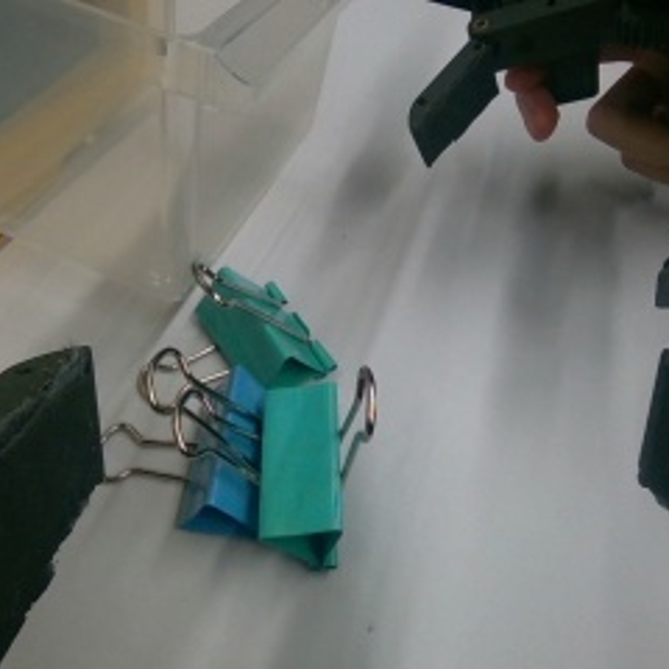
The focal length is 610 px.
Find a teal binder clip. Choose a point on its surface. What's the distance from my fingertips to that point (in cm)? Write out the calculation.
Where the fingertips would meet: at (372, 369), depth ≈ 11.2 cm
Teal binder clip: at (302, 475), depth ≈ 14.6 cm
Ahead = object depth - fingertip depth = 14.6 - 11.2 = 3.4 cm
Right of the fingertips ≈ -1.4 cm
Down from the fingertips ≈ 2.8 cm
Total distance = √(ahead² + right² + down²) = √(3.4² + (-1.4)² + 2.8²) = 4.6 cm
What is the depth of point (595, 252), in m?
0.260
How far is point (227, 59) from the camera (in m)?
0.117
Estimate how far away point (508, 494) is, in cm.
18.0
